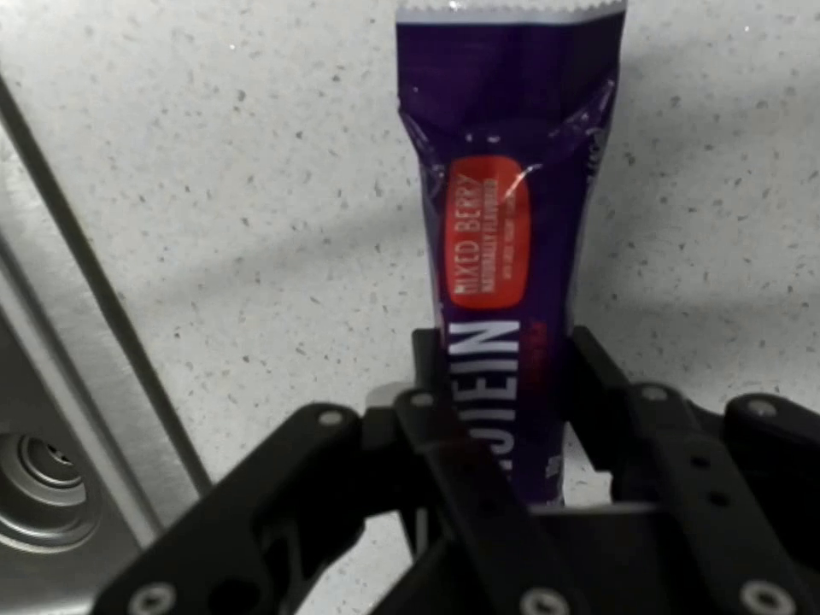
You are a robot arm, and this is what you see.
Measure longest side of the red label at (x=487, y=233).
A: 3.5 centimetres B: 7.5 centimetres
Answer: A
From this photo, how wide is the red label at (x=487, y=233)?
Answer: 1.8 centimetres
From the camera, how far is the red label at (x=487, y=233)?
A: 3.0 centimetres B: 29.1 centimetres C: 6.4 centimetres D: 13.6 centimetres
Answer: D
The drain at (x=24, y=494) or the purple-wrapped chocolate bar at (x=506, y=69), which one's closer?
A: the purple-wrapped chocolate bar B: the drain
Answer: A
